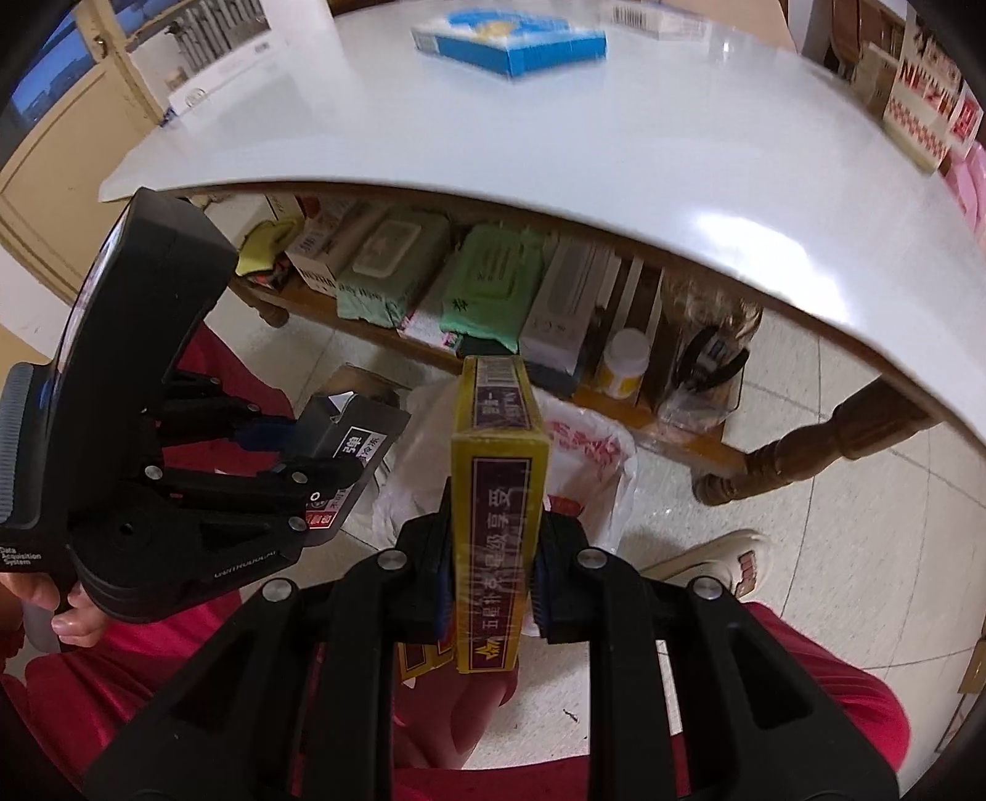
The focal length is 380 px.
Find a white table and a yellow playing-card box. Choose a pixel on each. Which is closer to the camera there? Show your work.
White table: at (554, 140), depth ≈ 10.9 cm
Yellow playing-card box: at (497, 493), depth ≈ 7.5 cm
Comparison: 7.5 < 10.9
Closer to the camera: yellow playing-card box
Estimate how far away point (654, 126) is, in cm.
10.8
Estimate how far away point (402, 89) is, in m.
0.142
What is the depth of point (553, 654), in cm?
46.7
